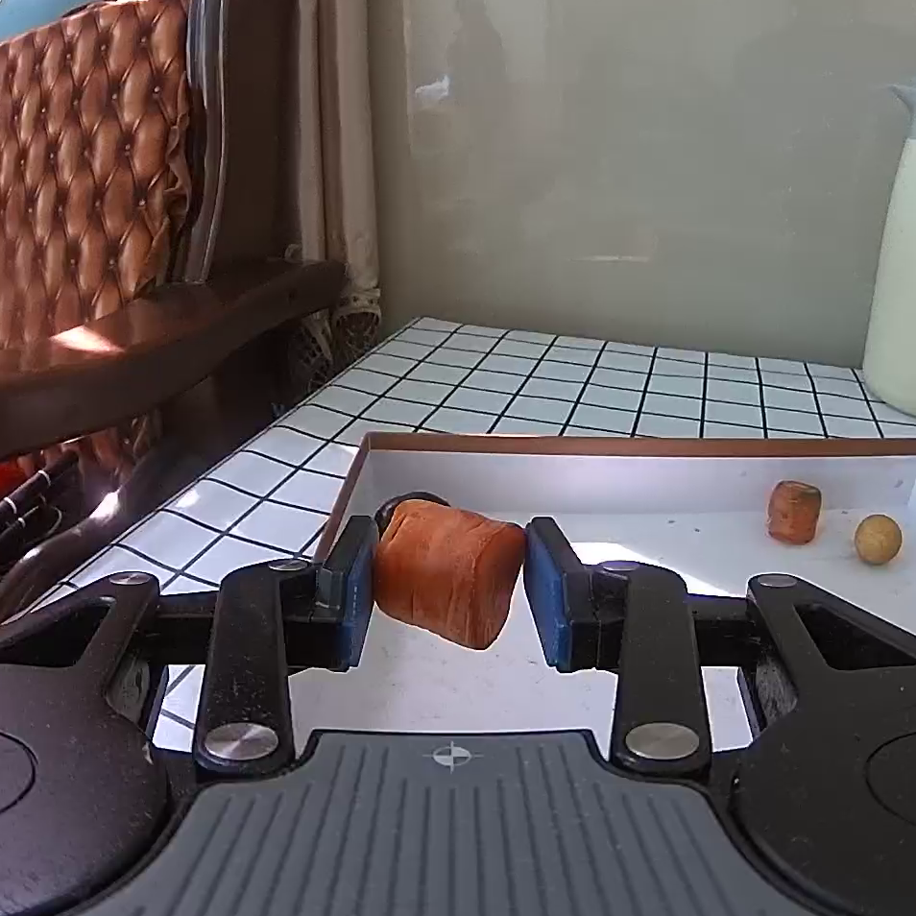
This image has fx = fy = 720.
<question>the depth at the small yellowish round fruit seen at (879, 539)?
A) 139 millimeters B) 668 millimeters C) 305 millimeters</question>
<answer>C</answer>
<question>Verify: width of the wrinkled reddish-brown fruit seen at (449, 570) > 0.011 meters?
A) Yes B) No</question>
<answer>A</answer>
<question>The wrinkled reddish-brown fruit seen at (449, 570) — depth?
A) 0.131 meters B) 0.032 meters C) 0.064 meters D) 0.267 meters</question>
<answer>A</answer>
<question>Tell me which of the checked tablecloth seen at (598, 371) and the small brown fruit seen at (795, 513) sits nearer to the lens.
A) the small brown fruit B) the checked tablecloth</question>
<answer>A</answer>
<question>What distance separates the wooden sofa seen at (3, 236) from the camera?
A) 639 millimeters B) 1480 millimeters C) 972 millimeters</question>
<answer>A</answer>
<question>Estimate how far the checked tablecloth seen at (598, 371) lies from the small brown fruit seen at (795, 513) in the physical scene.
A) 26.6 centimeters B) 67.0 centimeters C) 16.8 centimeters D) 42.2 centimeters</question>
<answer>A</answer>
